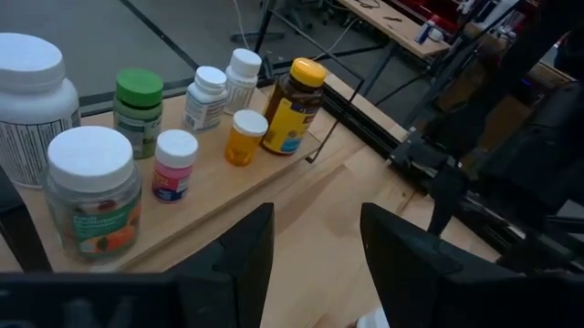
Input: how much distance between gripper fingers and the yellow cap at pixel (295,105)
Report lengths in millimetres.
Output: 292
